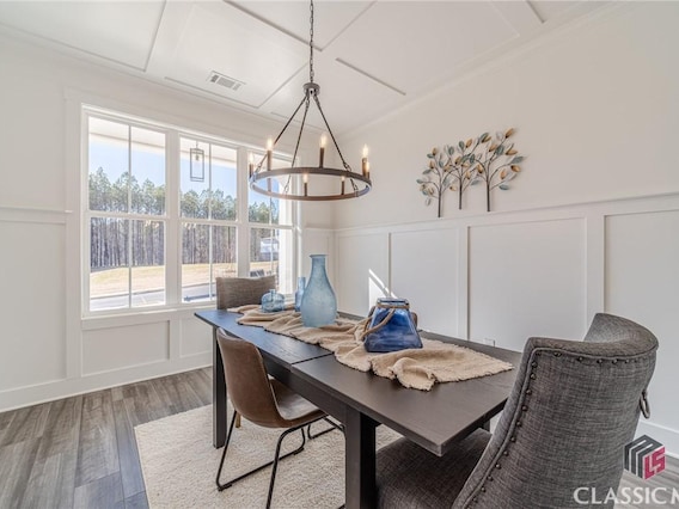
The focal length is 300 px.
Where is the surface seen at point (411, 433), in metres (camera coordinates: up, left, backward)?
(-0.43, -0.17, -0.72)

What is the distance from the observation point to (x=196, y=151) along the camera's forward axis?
3.24 meters

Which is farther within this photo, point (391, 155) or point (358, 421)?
point (391, 155)

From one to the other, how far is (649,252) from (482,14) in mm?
1871

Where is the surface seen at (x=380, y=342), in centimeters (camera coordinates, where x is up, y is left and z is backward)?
(-37, -17, -126)

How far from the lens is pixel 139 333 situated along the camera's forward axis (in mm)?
2835

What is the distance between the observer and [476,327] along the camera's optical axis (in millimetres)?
2652

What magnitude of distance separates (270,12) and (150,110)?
163cm

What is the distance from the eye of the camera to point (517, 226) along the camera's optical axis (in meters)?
2.40

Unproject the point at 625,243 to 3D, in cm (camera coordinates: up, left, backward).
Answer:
(7, -183, -192)

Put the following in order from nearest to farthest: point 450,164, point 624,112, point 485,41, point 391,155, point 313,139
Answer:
point 624,112, point 485,41, point 450,164, point 391,155, point 313,139

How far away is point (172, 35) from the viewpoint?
2.23 metres

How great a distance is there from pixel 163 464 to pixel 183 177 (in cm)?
256

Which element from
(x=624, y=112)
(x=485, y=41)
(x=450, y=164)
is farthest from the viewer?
(x=450, y=164)

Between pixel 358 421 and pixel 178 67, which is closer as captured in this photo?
pixel 358 421

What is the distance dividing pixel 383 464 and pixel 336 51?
2.71 metres

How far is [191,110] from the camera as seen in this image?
311 cm

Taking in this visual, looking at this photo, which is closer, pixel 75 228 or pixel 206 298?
pixel 75 228

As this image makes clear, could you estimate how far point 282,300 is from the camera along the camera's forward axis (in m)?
2.10

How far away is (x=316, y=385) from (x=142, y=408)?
208cm

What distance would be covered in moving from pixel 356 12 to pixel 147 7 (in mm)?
1396

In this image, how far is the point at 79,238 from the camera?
2.55 m

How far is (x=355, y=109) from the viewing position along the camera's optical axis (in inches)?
132
